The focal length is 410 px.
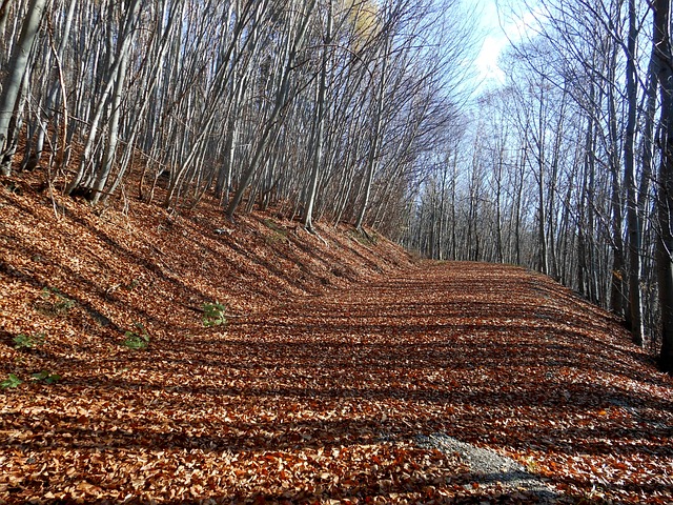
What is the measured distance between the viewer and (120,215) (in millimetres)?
8180

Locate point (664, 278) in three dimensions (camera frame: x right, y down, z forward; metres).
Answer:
(5.28, 0.42, 6.57)

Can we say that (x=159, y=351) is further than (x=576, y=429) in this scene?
Yes

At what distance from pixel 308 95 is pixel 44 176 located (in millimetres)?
13379

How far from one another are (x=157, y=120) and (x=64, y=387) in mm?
13638

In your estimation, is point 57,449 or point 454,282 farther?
point 454,282

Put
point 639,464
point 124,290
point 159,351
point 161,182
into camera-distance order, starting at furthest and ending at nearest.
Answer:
point 161,182, point 124,290, point 159,351, point 639,464

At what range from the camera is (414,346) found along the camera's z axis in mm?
6449

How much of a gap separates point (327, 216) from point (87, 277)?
50.2ft

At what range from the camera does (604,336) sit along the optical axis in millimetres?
8234

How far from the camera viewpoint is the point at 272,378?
4.84 meters

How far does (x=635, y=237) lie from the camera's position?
8.30m

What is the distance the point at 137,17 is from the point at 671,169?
9015 mm

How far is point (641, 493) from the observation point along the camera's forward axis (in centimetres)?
317

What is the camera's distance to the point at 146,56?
7.16 meters

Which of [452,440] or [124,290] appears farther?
[124,290]

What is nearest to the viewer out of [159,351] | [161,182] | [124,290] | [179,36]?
[159,351]

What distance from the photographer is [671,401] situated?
5223 mm

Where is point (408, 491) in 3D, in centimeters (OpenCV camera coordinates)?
(51, 170, 290)

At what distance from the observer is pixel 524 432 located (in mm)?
3945

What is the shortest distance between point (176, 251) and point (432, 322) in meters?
5.38

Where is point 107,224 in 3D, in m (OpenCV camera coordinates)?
(-4.24, -0.52, 7.56)

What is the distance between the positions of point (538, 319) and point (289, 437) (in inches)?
262
